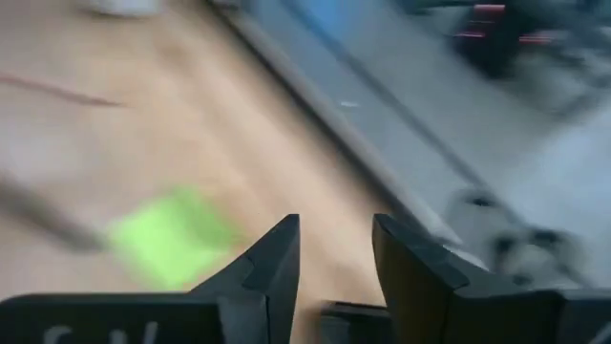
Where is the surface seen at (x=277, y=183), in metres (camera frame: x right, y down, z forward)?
(-0.033, 0.012, 0.302)

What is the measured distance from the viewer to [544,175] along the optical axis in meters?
1.79

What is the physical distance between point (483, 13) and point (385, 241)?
265.3cm

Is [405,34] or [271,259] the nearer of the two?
[271,259]

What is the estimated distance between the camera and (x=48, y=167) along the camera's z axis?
0.827ft

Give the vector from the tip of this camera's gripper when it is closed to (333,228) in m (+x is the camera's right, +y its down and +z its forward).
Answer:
(0.010, 0.035, 0.180)

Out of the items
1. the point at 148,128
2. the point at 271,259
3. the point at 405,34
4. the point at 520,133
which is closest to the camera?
the point at 271,259

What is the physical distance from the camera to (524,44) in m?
2.15

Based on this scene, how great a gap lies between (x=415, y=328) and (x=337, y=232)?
8.50 inches

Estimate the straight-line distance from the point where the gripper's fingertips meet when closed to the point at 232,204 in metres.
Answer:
0.19

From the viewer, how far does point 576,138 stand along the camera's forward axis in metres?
2.12

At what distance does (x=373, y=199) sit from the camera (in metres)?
0.32

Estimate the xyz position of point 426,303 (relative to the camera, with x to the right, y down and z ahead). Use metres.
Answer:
(0.025, 0.029, 0.067)

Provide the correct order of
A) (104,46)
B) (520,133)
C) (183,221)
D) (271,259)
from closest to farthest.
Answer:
(271,259), (183,221), (104,46), (520,133)

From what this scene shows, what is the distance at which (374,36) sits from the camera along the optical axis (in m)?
2.18

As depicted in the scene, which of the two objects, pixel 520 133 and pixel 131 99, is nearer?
pixel 131 99

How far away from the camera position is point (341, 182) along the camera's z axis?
0.32 m

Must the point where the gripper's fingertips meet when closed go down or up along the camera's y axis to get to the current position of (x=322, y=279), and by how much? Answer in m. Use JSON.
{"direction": "down", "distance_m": 0.071}

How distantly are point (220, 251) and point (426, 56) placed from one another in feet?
7.61

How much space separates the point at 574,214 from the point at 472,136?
670 mm

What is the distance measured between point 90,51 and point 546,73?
2797mm

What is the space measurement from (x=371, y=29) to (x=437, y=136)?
1.01 meters

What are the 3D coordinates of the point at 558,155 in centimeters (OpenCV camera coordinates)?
(158.0, -10.6, 195.3)

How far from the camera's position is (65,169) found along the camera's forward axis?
0.837ft

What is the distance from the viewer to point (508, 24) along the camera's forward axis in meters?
2.13

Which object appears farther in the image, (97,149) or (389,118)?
(389,118)

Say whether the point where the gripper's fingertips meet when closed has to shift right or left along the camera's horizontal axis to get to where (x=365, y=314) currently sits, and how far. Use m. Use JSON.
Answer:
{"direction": "right", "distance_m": 0.031}
